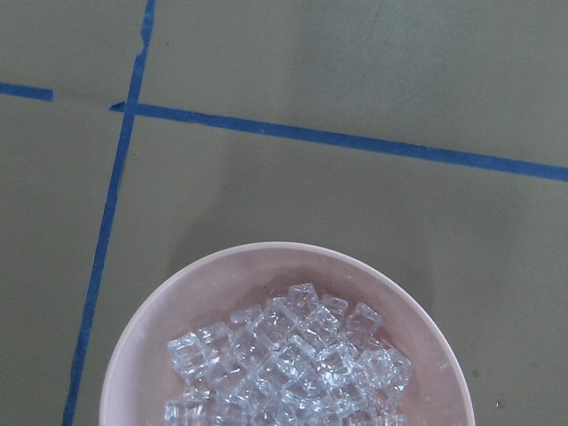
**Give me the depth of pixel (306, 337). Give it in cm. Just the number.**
27.4

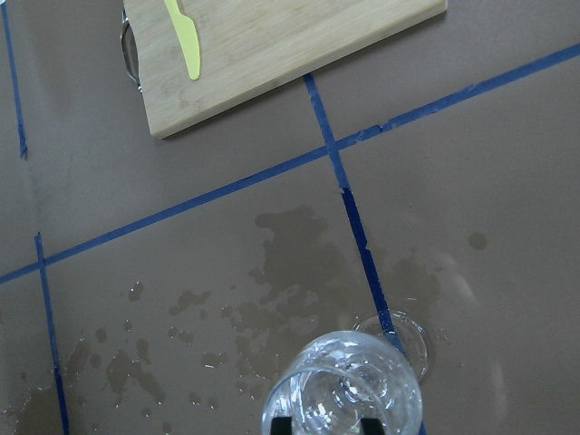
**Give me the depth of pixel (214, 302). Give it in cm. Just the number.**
43.9

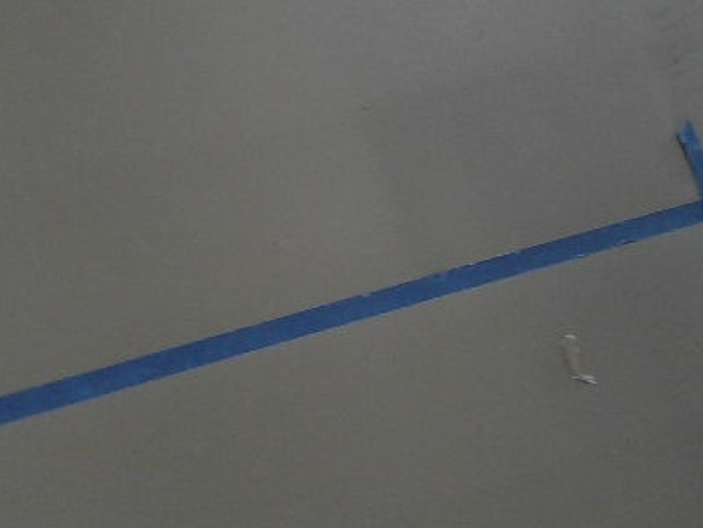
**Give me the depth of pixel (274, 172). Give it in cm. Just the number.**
33.0

